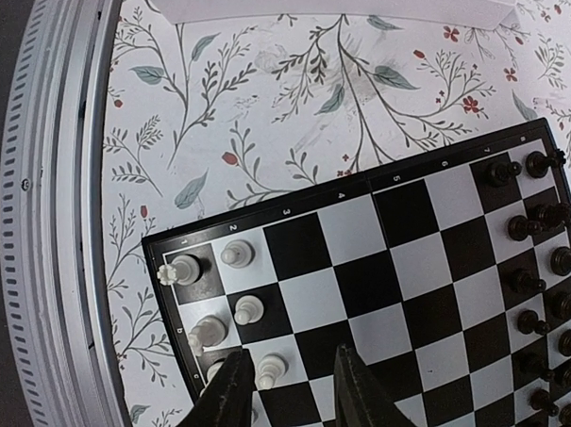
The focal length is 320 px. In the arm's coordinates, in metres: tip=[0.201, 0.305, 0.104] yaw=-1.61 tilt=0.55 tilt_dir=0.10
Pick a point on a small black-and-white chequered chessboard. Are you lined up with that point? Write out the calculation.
Small black-and-white chequered chessboard: pixel (387, 261)
Where the gripper would land: (303, 307)
Gap right in the picture ≈ 0.047 m
Gap up in the picture ≈ 0.025 m
Picture right, in the arm's axes = (cos(yaw), sin(yaw)) = (cos(-1.61), sin(-1.61)) = (-0.039, -0.999)
Picture up, in the arm's axes = (-sin(yaw), cos(yaw)) = (0.999, -0.039)
Move = gap right × picture right + gap up × picture up = 0.047 × (-0.039, -0.999) + 0.025 × (0.999, -0.039) = (0.023, -0.048) m
Target = tip + move = (0.201, 0.305) + (0.023, -0.048) = (0.224, 0.257) m
Length of the move = √(0.023² + (-0.048)²) = 0.053 m
Lined up (within 0.02 m)? 0.053 ≥ 0.02, so no
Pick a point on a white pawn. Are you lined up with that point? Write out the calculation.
White pawn: pixel (249, 306)
Where the gripper would land: (303, 307)
Gap right in the picture ≈ -0.028 m
Gap up in the picture ≈ 0.003 m
Picture right, in the arm's axes = (cos(yaw), sin(yaw)) = (cos(-1.61), sin(-1.61)) = (-0.039, -0.999)
Picture up, in the arm's axes = (-sin(yaw), cos(yaw)) = (0.999, -0.039)
Move = gap right × picture right + gap up × picture up = -0.028 × (-0.039, -0.999) + 0.003 × (0.999, -0.039) = (0.004, 0.028) m
Target = tip + move = (0.201, 0.305) + (0.004, 0.028) = (0.205, 0.333) m
Length of the move = √(0.004² + 0.028²) = 0.028 m
Lined up (within 0.02 m)? 0.028 ≥ 0.02, so no
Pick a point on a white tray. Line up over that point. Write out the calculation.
White tray: pixel (471, 0)
Where the gripper would land: (303, 307)
Gap right in the picture ≈ 0.123 m
Gap up in the picture ≈ 0.190 m
Picture right, in the arm's axes = (cos(yaw), sin(yaw)) = (cos(-1.61), sin(-1.61)) = (-0.039, -0.999)
Picture up, in the arm's axes = (-sin(yaw), cos(yaw)) = (0.999, -0.039)
Move = gap right × picture right + gap up × picture up = 0.123 × (-0.039, -0.999) + 0.190 × (0.999, -0.039) = (0.185, -0.130) m
Target = tip + move = (0.201, 0.305) + (0.185, -0.130) = (0.386, 0.175) m
Length of the move = √(0.185² + (-0.130)²) = 0.226 m
Lined up before moving (within 0.02 m)? 0.226 ≥ 0.02, so no
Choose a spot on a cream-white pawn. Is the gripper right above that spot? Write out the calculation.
Cream-white pawn: pixel (272, 369)
Where the gripper would land: (303, 307)
Gap right in the picture ≈ -0.018 m
Gap up in the picture ≈ -0.035 m
Picture right, in the arm's axes = (cos(yaw), sin(yaw)) = (cos(-1.61), sin(-1.61)) = (-0.039, -0.999)
Picture up, in the arm's axes = (-sin(yaw), cos(yaw)) = (0.999, -0.039)
Move = gap right × picture right + gap up × picture up = -0.018 × (-0.039, -0.999) + (-0.035) × (0.999, -0.039) = (-0.034, 0.019) m
Target = tip + move = (0.201, 0.305) + (-0.034, 0.019) = (0.167, 0.324) m
Length of the move = √((-0.034)² + 0.019²) = 0.039 m
Lined up (within 0.02 m)? 0.039 ≥ 0.02, so no
